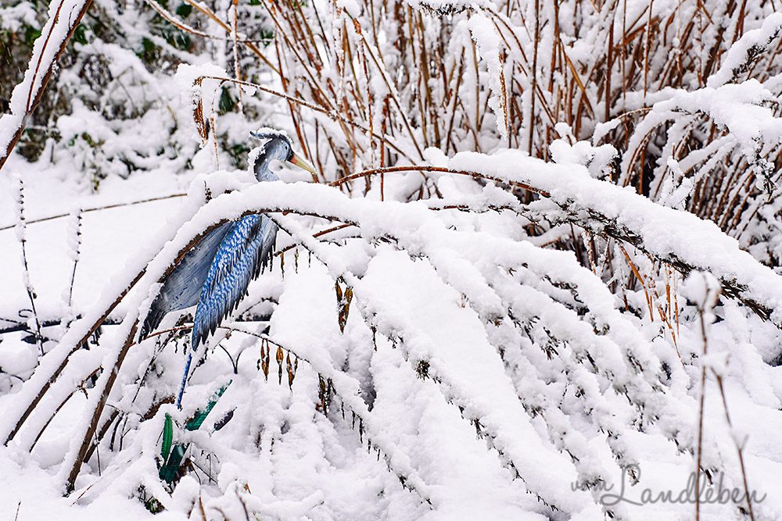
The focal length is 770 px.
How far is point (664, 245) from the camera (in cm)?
123.1
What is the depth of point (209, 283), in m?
1.57
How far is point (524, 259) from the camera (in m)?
1.32
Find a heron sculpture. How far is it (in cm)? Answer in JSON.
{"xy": [223, 258], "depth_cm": 156.2}
